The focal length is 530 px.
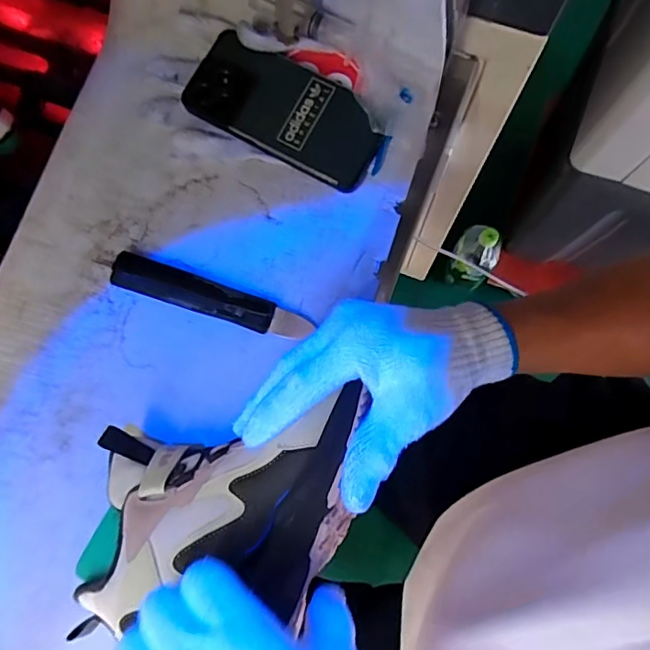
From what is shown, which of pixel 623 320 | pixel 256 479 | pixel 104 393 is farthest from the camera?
pixel 104 393

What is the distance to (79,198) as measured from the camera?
0.44 metres

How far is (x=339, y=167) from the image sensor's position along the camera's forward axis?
1.404 feet

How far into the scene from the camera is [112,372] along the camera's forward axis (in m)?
0.41

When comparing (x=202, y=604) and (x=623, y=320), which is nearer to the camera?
(x=202, y=604)

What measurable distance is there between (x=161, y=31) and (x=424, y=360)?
36.8 cm

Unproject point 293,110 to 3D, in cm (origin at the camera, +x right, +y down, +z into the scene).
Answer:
(-2.6, -17.6, 43.6)

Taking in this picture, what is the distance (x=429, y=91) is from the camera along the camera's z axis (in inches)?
17.21

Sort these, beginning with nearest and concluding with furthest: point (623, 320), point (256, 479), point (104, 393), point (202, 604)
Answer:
point (202, 604) → point (256, 479) → point (623, 320) → point (104, 393)

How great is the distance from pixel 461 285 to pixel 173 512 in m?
0.91

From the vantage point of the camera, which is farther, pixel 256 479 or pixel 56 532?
pixel 56 532

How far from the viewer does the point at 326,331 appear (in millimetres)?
333

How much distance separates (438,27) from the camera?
0.39 metres

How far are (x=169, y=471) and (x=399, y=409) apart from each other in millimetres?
158

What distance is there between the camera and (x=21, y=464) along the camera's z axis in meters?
0.40

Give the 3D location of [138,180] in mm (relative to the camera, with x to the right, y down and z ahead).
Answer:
(-155, -121, 443)

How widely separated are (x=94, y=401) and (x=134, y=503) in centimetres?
10.2

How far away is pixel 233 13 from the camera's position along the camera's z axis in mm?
451

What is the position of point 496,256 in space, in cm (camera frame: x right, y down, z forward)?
(32.6, -13.1, 101.1)

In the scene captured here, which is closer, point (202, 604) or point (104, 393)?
point (202, 604)

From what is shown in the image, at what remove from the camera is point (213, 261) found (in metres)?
0.43

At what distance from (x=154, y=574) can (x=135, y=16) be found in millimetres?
453

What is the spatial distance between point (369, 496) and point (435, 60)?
1.082 ft
